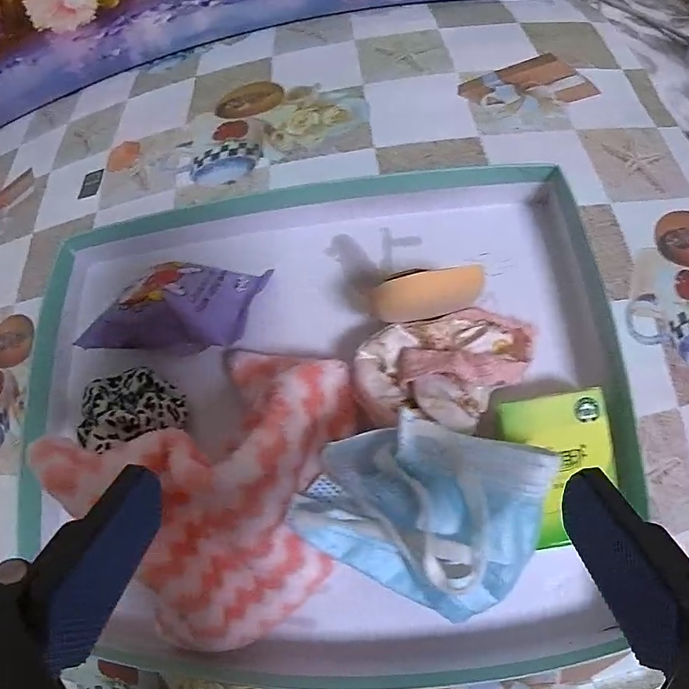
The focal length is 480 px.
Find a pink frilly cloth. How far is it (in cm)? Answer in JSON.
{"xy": [445, 360], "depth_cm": 19.2}
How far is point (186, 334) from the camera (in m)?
0.217
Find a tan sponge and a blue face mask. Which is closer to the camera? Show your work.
Tan sponge: pixel (429, 289), depth ≈ 19.1 cm
Blue face mask: pixel (429, 505), depth ≈ 15.3 cm
Compare the depths: 15.3 < 19.1
Closer: blue face mask
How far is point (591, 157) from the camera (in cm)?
26.3
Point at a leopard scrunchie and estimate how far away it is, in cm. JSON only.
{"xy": [134, 407], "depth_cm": 21.0}
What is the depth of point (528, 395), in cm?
21.2
